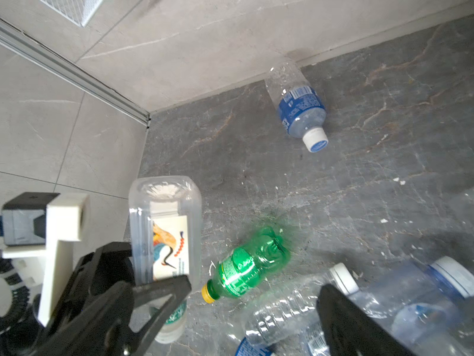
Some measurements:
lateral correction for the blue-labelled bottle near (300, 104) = 11.7 cm to the right
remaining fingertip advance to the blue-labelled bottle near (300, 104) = 25.0 cm
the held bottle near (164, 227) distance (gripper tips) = 8.4 cm
